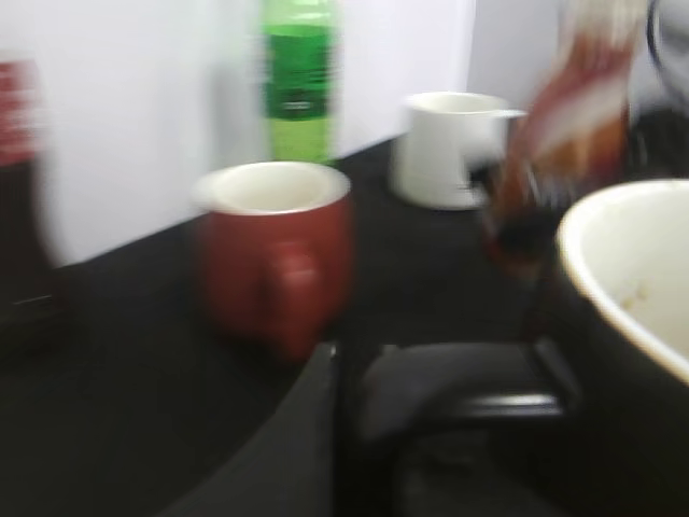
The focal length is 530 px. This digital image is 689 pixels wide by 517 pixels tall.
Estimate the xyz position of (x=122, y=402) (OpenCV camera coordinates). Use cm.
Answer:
(-10.8, 7.9, 26.0)

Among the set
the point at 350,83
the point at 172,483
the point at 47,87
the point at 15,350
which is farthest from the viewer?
the point at 350,83

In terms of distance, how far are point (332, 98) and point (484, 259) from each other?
0.17m

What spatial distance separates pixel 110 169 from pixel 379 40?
355 millimetres

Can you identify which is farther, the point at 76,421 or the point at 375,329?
the point at 375,329

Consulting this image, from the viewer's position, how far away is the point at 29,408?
0.26 meters

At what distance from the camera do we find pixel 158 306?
13.12 inches

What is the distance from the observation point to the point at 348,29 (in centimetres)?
56.2

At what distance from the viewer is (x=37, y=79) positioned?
1.093ft

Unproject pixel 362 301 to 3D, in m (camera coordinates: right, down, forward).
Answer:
(0.012, 0.039, 0.343)

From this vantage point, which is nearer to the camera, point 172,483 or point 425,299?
point 172,483

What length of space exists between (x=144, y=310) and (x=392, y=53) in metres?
0.45

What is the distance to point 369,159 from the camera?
1.957ft

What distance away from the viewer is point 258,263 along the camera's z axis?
0.903ft

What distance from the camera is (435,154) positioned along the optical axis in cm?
45.8

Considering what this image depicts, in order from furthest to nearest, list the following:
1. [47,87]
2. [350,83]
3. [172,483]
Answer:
1. [350,83]
2. [47,87]
3. [172,483]

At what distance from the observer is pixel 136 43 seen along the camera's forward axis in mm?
378

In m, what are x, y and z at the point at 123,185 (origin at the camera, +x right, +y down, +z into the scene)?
(-0.166, -0.041, 0.401)

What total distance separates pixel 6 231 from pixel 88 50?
15.3 cm

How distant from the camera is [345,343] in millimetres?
303

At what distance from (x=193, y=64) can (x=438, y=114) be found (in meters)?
0.20

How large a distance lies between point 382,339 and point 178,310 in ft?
0.42

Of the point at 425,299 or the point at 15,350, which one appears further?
the point at 425,299
